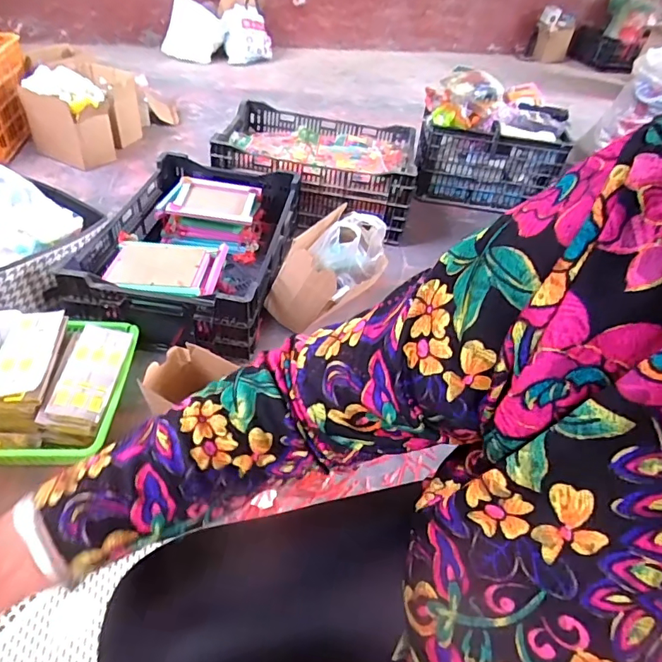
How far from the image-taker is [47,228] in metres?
1.11

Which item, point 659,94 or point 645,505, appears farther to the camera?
point 659,94

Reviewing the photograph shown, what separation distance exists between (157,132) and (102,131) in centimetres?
28.5

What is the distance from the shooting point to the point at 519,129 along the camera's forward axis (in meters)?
1.62

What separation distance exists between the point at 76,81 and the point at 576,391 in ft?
6.24

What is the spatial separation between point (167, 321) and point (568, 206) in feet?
3.15

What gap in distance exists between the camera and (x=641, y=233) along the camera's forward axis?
165 millimetres

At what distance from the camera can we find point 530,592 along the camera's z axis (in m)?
0.21

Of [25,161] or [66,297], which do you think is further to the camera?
[25,161]

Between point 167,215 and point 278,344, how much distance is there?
48.7cm

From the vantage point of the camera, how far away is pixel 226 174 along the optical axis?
142.6 cm

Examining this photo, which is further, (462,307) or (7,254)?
(7,254)

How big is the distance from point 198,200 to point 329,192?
0.39 metres

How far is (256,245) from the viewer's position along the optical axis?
1.37 meters

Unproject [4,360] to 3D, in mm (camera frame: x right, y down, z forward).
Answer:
(-590, 53, 879)

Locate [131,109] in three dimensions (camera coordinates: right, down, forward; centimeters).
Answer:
(-80.4, -89.1, 194.9)

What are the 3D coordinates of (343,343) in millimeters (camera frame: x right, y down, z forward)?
(8, 8, 305)

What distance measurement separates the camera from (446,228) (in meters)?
1.69

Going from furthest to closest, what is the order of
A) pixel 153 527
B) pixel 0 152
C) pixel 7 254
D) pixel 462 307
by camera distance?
pixel 0 152
pixel 7 254
pixel 153 527
pixel 462 307

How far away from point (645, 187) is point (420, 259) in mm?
1379

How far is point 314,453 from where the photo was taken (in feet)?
1.14

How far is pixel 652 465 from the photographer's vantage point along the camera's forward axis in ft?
0.56

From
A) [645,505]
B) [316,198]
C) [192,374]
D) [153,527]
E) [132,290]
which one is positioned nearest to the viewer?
[645,505]
